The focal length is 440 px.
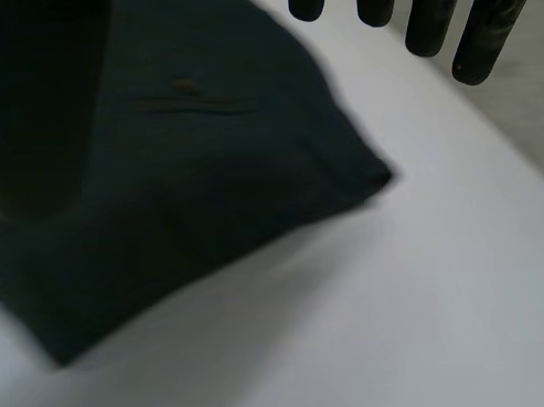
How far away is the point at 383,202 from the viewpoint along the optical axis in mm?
417

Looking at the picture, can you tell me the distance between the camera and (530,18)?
1.834 ft

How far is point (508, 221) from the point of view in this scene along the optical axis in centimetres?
49.9

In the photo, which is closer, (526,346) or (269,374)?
(269,374)

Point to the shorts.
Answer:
(195, 172)

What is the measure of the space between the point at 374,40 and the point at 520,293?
39.5cm

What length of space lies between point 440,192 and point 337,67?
0.20m

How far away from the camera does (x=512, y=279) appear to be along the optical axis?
0.44 metres

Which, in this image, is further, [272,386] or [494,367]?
[494,367]

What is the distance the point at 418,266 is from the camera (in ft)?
1.27

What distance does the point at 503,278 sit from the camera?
43.4cm

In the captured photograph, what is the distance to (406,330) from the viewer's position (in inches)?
13.17

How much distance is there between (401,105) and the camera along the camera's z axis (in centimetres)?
54.5

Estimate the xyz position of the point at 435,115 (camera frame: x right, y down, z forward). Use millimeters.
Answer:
(221, -119, 572)

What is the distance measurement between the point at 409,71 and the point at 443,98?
62 mm

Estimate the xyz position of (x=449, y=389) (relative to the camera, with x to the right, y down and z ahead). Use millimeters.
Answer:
(131, 137, 321)

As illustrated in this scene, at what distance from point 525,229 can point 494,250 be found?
8.4 cm

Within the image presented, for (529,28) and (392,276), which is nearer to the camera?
(392,276)
